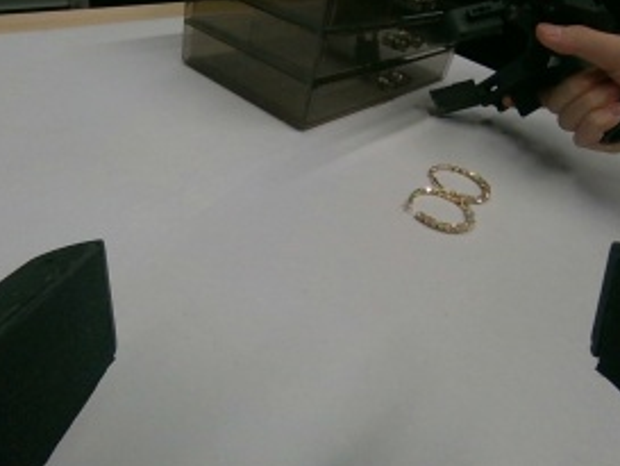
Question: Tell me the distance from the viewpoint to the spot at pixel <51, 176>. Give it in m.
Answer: 0.257 metres

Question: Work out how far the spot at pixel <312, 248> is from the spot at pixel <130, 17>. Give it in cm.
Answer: 33.5 centimetres

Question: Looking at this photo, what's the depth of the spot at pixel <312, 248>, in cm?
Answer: 25.6 centimetres

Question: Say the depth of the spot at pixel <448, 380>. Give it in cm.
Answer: 21.0 centimetres

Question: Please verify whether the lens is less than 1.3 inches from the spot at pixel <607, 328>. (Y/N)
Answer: N

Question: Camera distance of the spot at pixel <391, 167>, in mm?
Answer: 340 millimetres

